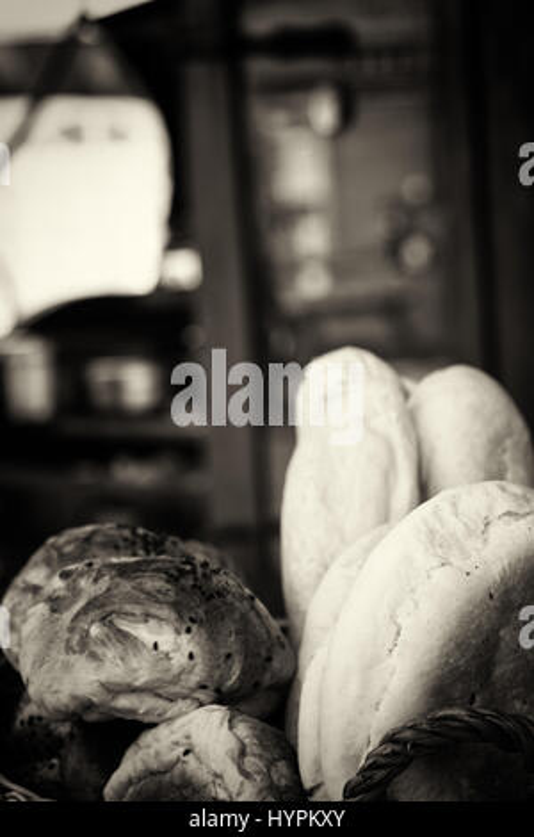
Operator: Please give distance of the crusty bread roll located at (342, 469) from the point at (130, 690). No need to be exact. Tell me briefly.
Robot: roughly 0.17 m
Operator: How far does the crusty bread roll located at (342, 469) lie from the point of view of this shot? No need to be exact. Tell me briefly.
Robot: Approximately 0.79 m.
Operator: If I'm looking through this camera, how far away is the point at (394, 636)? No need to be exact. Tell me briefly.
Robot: It's roughly 0.69 m from the lens.
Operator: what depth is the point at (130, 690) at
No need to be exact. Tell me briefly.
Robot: That's 0.72 m.
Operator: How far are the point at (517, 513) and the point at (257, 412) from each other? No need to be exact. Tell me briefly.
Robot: roughly 0.20 m
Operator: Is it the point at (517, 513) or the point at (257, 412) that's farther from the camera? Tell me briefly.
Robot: It's the point at (257, 412).
